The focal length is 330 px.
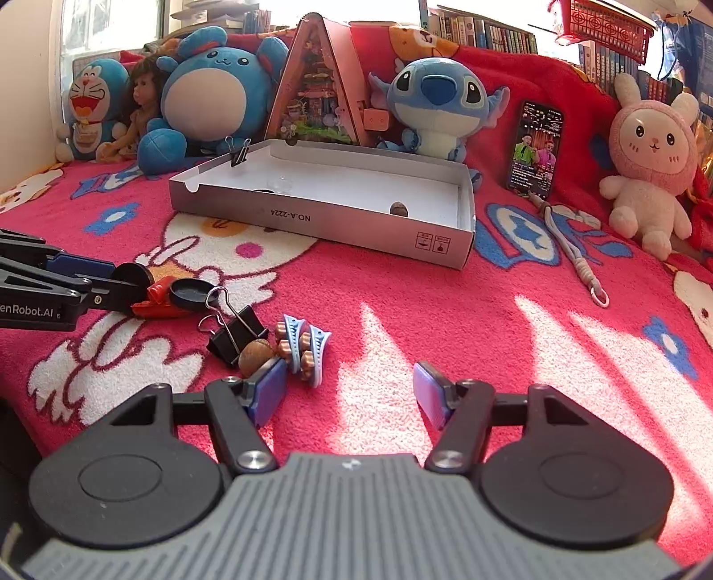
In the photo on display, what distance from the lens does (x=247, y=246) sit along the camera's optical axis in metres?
0.260

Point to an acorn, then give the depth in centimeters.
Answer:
[255,352], 16.2 centimeters

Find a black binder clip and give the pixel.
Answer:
(236, 332)

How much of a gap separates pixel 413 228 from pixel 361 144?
262 mm

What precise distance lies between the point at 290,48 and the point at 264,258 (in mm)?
357

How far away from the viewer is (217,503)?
43 mm

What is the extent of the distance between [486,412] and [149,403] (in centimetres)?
8.8

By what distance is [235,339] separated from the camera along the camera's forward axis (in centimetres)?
17.4

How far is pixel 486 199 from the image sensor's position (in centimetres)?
40.2

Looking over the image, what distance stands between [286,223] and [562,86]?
1.599 feet

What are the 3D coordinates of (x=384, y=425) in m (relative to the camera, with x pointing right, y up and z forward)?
(0.015, -0.066, 0.145)

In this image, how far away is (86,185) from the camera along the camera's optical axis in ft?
1.276

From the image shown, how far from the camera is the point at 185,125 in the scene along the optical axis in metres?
0.447

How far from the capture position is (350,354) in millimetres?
182

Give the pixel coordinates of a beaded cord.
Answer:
(575, 254)

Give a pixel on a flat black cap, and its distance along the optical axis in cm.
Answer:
(191, 292), 19.3 cm

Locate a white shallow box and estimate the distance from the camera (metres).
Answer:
(356,225), 0.261 metres

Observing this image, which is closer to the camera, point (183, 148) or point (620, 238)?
point (620, 238)

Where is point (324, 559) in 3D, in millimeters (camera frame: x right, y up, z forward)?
(-4, -37, 33)

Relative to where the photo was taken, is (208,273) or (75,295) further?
(208,273)

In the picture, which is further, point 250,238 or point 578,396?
point 250,238

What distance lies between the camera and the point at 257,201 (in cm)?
27.5
